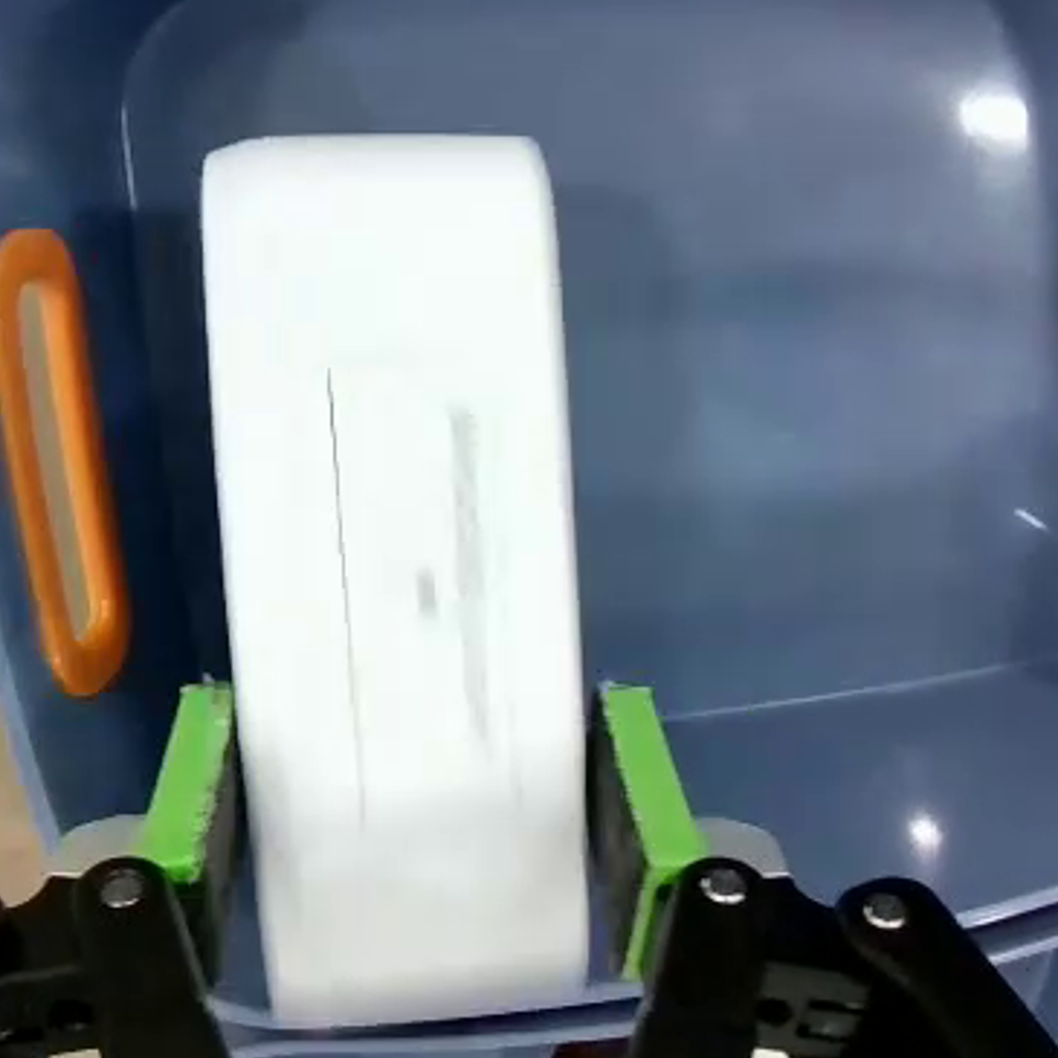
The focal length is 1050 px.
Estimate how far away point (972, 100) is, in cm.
21.3
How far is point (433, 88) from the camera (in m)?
0.217
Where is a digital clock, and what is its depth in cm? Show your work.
Pixel: (395, 549)
Edge pixels: (223, 587), (576, 567)
Apparent span = √((576 - 223)² + (587 - 567)²) = 354 px
Real span ≈ 4.5 cm
Depth = focal length × real span / apparent span = 1050 × 4.5 / 354 = 13.3 cm
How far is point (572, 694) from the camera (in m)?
0.133
